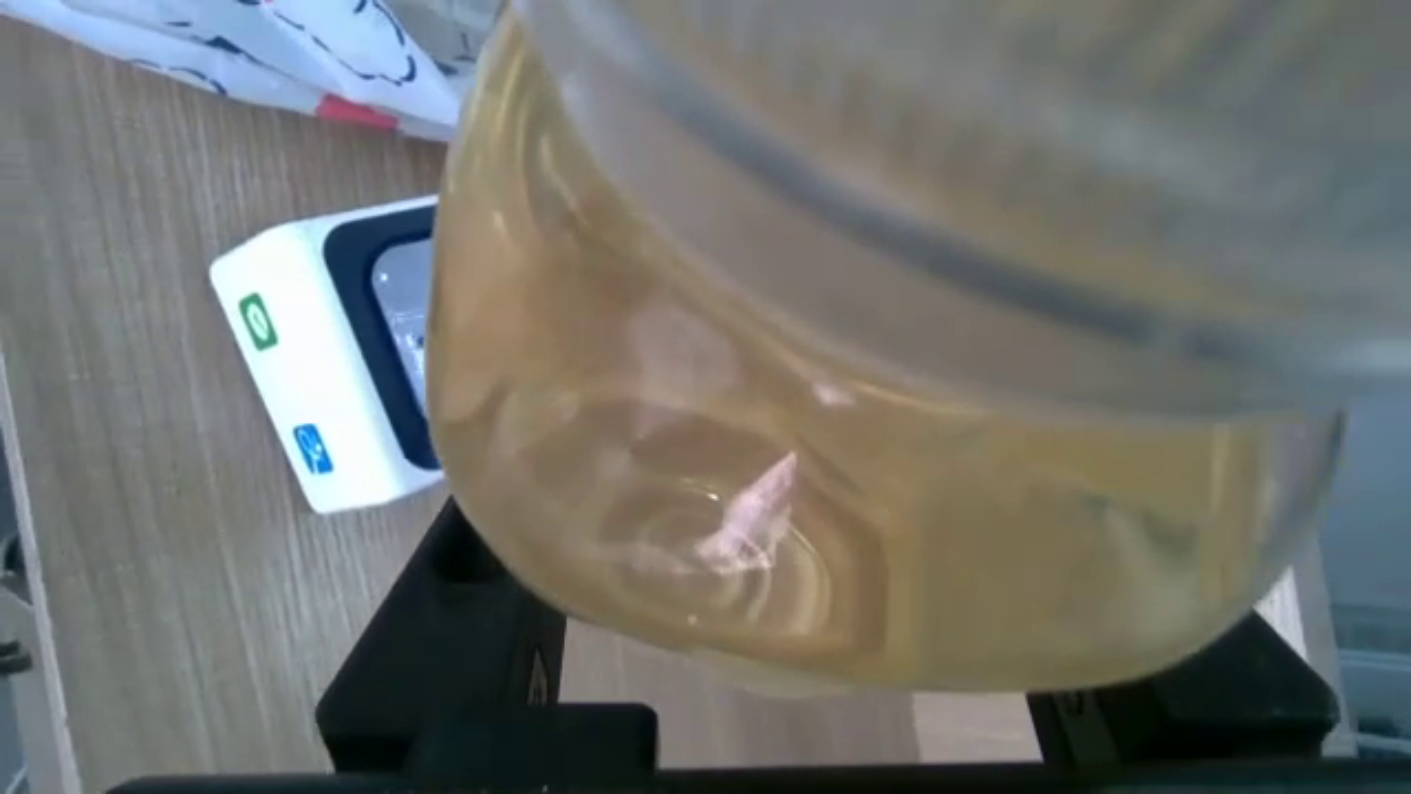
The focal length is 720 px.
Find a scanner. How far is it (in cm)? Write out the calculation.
Location: (331, 362)
Edge pixels: (316, 216), (371, 506)
Apparent span = √((371 − 316)² + (506 − 216)²) = 295 px
True span ≈ 9.2 cm
Distance from the camera = focal length × true span / apparent span = 720 × 9.2 / 295 = 22.5 cm
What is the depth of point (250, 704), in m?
0.237
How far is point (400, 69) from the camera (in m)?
0.211
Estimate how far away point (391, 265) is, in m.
0.233
